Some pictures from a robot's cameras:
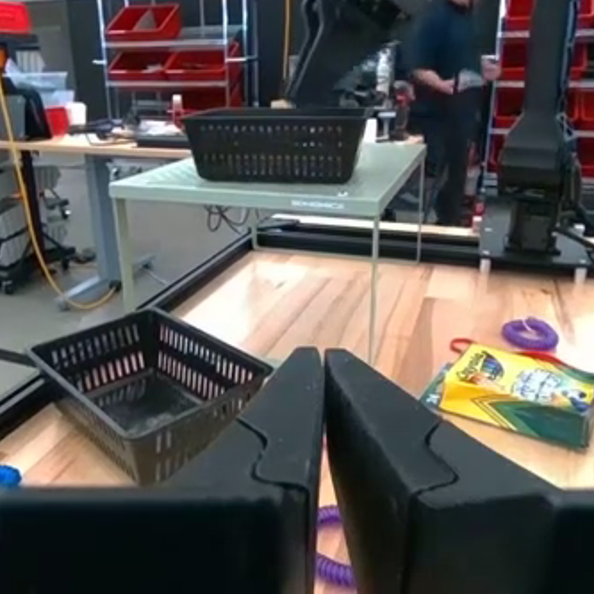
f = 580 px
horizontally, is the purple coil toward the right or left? Right.
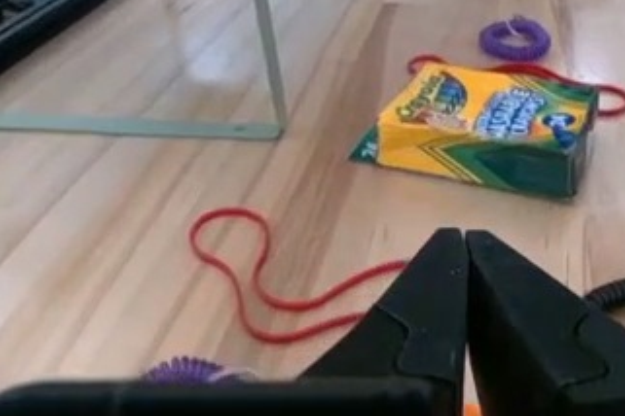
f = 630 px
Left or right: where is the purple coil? Right.
